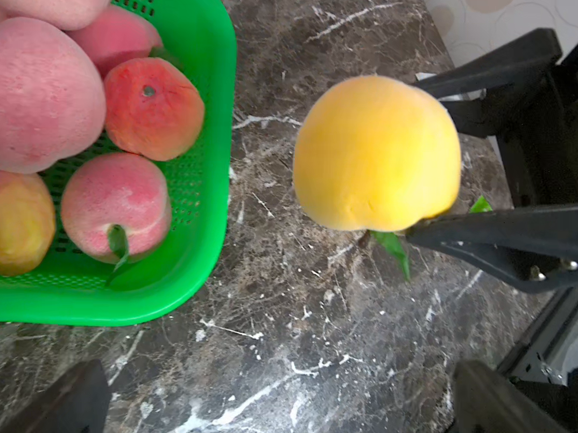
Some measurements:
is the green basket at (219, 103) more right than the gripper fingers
No.
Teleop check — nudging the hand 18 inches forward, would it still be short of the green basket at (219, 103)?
No.
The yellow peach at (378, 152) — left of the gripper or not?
No.
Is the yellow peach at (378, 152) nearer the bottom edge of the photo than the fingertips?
No.
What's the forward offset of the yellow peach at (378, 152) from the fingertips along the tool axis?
7.2 centimetres.
